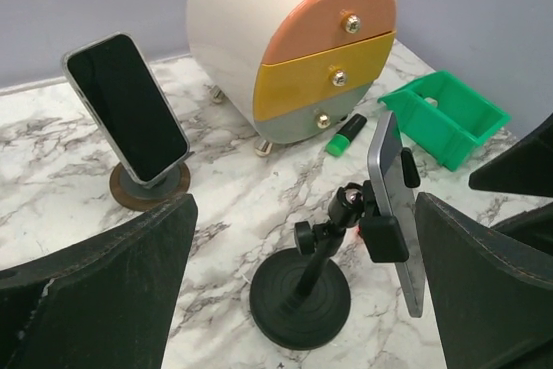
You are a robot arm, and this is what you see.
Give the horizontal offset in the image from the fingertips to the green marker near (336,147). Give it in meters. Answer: Right 0.027 m
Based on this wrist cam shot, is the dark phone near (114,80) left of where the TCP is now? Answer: Yes
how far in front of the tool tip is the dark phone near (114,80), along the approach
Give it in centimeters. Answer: 21.9 cm
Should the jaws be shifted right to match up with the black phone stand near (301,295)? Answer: No
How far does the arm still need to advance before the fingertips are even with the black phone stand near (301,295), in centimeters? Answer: 7.1 cm
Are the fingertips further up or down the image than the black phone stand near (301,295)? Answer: Up
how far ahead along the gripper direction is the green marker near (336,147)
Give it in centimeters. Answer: 30.1 cm
